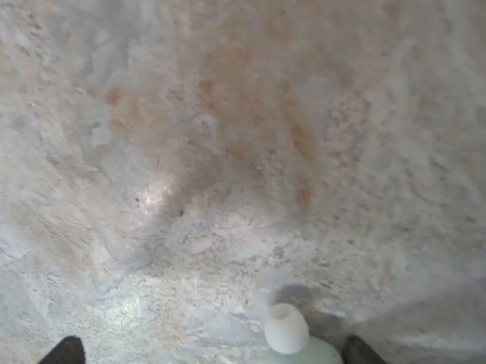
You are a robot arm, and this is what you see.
To get the tool pointing straight at the white earbud at (286, 332), which way do I go and by how much, in inches? Just the number. Positive means left and down.
Answer:
-1.0, -0.3
